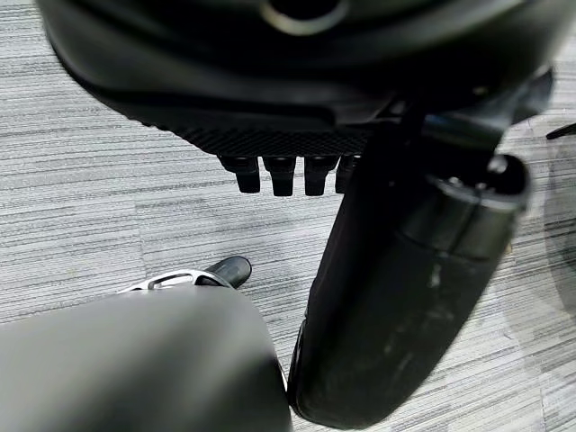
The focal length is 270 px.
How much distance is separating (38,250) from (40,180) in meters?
0.138

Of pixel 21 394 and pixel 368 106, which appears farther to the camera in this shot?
pixel 21 394

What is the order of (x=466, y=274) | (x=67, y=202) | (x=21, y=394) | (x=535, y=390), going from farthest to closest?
(x=535, y=390) > (x=67, y=202) > (x=21, y=394) > (x=466, y=274)

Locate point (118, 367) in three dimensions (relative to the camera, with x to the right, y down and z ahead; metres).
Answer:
(-0.065, 0.049, 0.096)

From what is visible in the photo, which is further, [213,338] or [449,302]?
[213,338]

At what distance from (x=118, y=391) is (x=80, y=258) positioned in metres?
0.593

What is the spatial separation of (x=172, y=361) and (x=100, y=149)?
0.621 m

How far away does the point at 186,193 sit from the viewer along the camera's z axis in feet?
1.927

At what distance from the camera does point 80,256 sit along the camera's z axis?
21.26 inches

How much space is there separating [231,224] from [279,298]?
0.195 meters

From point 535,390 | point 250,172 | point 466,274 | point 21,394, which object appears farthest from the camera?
point 535,390

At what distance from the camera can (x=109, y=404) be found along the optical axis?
0.272 ft

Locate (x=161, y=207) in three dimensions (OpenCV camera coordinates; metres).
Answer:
(-0.301, -0.043, 0.575)

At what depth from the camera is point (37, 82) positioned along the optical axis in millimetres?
542

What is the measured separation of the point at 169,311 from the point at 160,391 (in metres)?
0.026

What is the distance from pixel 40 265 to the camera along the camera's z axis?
0.525 metres

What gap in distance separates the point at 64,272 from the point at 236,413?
0.625m

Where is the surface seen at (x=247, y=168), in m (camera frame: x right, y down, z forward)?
(-0.027, -0.028, 0.131)

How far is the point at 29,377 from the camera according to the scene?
0.083 m

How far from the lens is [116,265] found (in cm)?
55.1

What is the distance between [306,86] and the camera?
0.048 metres

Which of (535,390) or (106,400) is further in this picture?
(535,390)

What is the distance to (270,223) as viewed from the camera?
62.2cm
